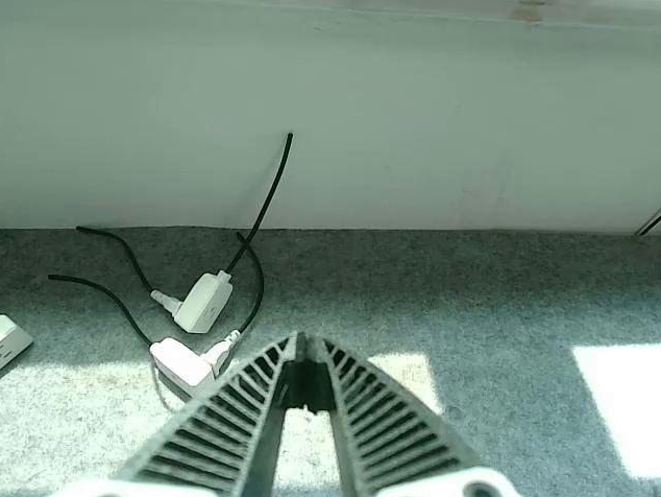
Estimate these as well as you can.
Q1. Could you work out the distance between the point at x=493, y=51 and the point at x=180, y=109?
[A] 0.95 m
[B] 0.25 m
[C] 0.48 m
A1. B

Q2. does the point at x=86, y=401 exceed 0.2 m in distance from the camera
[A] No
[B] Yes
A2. B

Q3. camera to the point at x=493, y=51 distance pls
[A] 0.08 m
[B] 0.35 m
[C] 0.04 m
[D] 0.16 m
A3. B

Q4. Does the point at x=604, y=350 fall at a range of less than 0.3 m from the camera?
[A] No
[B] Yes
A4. A

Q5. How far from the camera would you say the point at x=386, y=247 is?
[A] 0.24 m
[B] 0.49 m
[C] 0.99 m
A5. B

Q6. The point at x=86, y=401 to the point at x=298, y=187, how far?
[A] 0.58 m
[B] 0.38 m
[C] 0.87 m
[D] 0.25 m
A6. D

